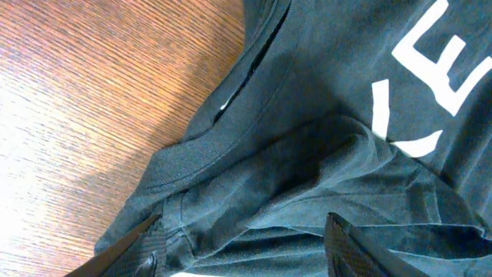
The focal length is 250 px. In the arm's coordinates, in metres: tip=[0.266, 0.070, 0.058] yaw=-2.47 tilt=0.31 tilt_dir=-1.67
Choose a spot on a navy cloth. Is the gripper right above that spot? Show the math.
Navy cloth: at (339, 127)
Spot straight below the gripper: (224, 171)
Offset right in the picture ≈ 0.077 m
Offset up in the picture ≈ 0.026 m
Picture right, in the arm's axes = (cos(yaw), sin(yaw)) = (cos(-2.47), sin(-2.47)) = (-0.783, -0.622)
Picture up, in the arm's axes = (-sin(yaw), cos(yaw)) = (0.622, -0.783)
Move = offset right × picture right + offset up × picture up = 0.077 × (-0.783, -0.622) + 0.026 × (0.622, -0.783) = (-0.044, -0.068) m
New position = tip + move = (0.266, 0.070) + (-0.044, -0.068) = (0.222, 0.002) m
Length of the move = √((-0.044)² + (-0.068)²) = 0.081 m
Lined up (within 0.02 m)? 0.081 ≥ 0.02, so no
